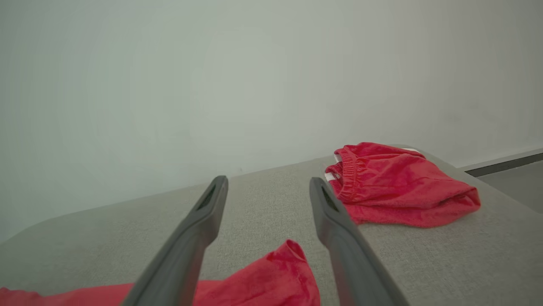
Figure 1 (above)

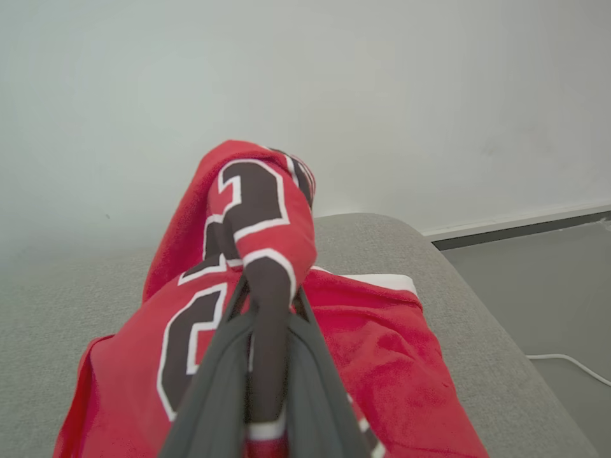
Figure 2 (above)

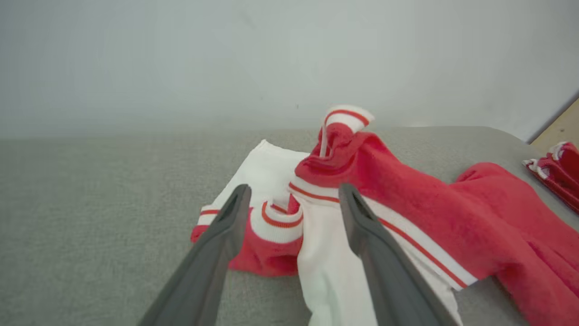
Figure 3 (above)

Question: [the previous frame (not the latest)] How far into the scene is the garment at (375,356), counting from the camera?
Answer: about 191 millimetres

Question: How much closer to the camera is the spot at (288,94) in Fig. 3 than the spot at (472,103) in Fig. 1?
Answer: 134 millimetres

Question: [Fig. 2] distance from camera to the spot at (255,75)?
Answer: about 462 millimetres

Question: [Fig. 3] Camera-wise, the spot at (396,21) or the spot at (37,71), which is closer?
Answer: the spot at (37,71)

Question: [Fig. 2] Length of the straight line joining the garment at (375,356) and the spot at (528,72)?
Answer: about 602 millimetres

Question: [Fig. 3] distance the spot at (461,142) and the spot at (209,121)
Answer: about 514 millimetres

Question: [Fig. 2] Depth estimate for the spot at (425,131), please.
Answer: about 595 millimetres

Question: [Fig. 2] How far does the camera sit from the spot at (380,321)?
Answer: about 232 millimetres

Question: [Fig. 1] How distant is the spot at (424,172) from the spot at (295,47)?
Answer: about 497 millimetres

